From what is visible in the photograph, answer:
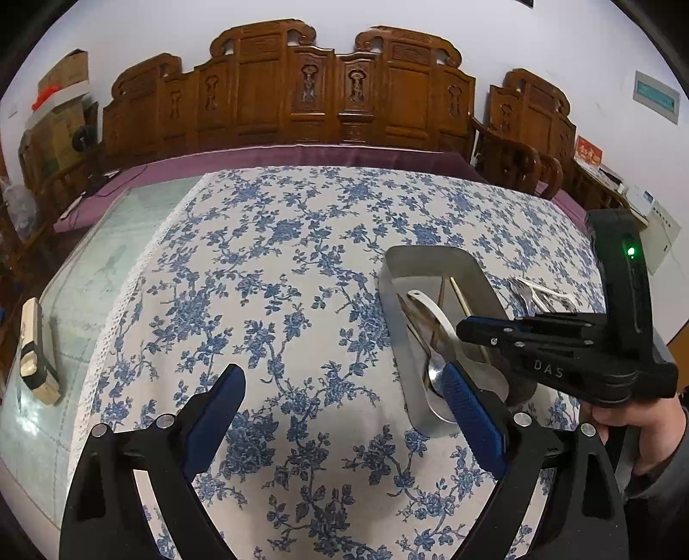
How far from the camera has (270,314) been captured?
297 millimetres

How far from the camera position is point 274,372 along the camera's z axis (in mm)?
249

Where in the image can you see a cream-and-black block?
[36, 349]

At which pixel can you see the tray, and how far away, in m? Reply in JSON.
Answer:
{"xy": [430, 259], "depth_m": 0.325}

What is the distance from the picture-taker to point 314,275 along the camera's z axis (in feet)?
1.12

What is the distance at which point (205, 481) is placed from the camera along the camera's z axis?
166mm

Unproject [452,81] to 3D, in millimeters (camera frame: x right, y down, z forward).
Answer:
(531, -1041, 907)

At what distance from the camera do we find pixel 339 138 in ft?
3.56

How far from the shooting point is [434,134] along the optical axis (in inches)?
42.17

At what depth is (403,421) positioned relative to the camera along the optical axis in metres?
0.22

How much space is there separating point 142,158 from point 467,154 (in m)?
1.75

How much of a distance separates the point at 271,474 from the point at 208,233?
0.37 meters

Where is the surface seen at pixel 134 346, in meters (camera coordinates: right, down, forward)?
(-0.256, 0.065, 0.243)

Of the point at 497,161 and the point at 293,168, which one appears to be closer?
the point at 293,168

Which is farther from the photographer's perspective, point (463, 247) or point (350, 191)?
point (350, 191)

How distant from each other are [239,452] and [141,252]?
37.7 cm

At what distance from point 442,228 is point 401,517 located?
43.4 cm

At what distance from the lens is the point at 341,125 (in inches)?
41.36

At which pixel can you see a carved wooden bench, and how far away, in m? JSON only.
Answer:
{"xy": [327, 95], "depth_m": 0.968}

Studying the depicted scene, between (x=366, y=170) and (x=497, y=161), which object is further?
(x=497, y=161)
